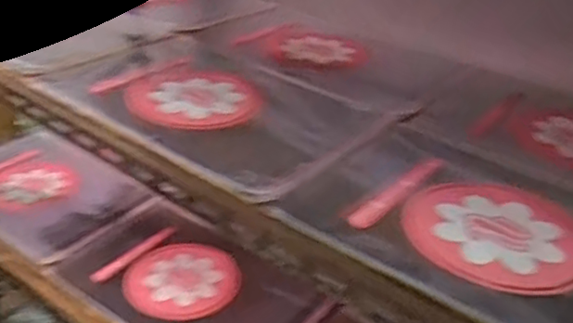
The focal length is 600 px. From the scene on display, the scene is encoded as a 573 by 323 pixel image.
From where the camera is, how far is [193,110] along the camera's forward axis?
73.0 cm

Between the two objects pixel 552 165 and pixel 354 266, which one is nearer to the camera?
pixel 354 266

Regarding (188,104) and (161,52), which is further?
(161,52)

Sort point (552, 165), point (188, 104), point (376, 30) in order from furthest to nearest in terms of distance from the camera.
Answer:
1. point (376, 30)
2. point (188, 104)
3. point (552, 165)

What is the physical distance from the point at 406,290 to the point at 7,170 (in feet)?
3.199

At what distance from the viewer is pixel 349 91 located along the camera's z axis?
32.30 inches

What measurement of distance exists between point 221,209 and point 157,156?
10.0cm

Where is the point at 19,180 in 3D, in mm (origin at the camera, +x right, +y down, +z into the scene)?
(-513, 37, 1162)

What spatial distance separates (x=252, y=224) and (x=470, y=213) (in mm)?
204

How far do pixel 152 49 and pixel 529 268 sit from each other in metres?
0.626

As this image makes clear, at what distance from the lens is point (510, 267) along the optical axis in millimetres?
501

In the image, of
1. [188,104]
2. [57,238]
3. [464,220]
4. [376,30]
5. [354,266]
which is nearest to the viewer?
[354,266]

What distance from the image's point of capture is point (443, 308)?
0.455 metres

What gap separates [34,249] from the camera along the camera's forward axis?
969 millimetres

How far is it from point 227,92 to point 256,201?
27.4cm

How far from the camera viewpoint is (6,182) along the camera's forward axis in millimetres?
1161

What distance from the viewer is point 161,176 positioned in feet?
2.095

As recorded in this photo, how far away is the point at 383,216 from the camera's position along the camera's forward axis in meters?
0.548

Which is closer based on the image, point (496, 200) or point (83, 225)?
point (496, 200)

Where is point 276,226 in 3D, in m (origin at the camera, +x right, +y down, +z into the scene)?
(-0.009, 0.059, 0.542)

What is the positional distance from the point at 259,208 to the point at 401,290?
15.1 cm

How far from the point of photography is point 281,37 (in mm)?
990

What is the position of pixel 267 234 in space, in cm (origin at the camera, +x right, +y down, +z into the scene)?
(-1.7, 6.7, 55.4)
